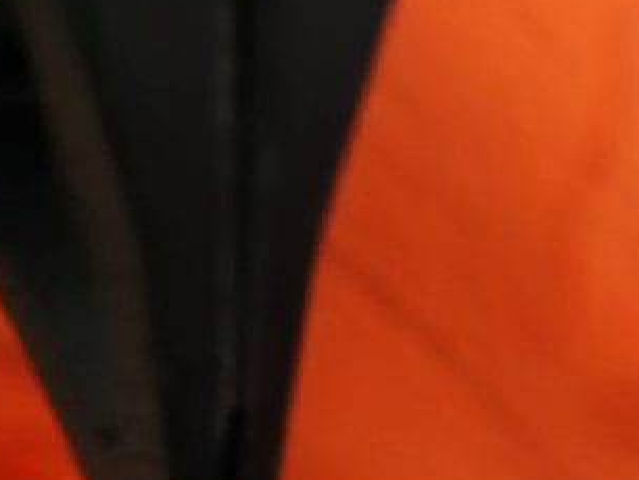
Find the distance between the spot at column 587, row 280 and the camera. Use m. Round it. 0.26 m
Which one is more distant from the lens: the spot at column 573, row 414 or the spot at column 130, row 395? the spot at column 573, row 414
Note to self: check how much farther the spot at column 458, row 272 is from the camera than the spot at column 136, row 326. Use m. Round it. 0.15 m
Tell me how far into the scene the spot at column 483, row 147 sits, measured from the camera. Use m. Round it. 0.29 m
